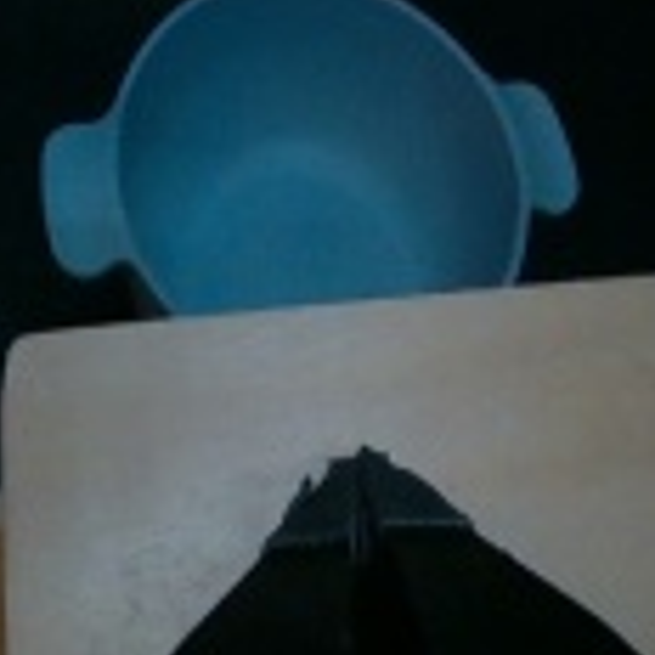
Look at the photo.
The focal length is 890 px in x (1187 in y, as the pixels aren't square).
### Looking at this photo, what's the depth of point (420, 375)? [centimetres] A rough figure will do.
15 cm.

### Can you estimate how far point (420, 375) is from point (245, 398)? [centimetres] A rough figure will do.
3 cm.

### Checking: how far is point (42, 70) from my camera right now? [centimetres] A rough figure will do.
32 cm.

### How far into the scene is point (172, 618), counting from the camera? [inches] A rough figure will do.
5 in.

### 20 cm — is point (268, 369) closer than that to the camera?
Yep.

